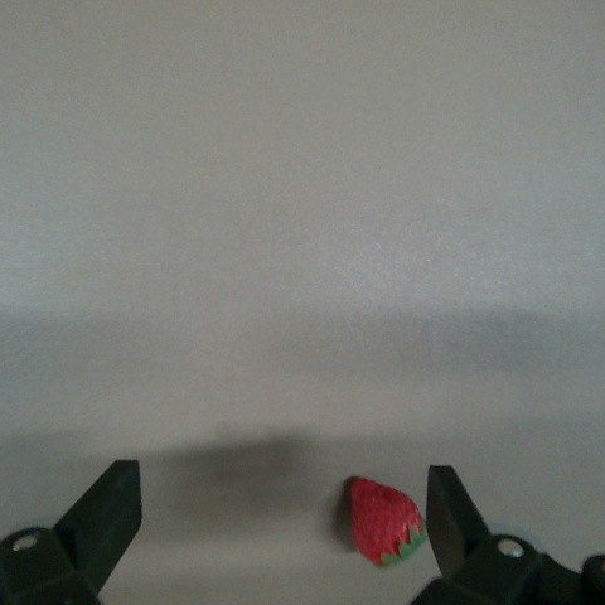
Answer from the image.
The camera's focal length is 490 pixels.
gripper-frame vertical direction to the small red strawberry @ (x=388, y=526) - down
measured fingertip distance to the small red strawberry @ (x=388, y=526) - 59 millimeters
